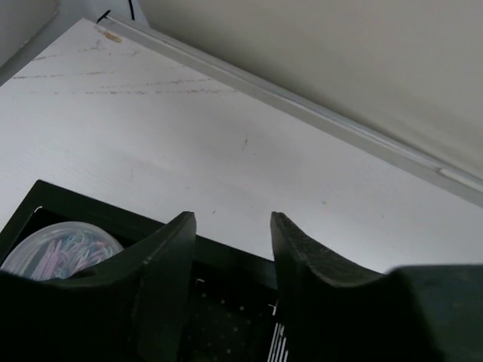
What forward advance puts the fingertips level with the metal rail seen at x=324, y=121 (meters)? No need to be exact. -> About 0.22 meters.
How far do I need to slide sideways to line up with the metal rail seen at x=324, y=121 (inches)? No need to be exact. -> Right by 4 inches.
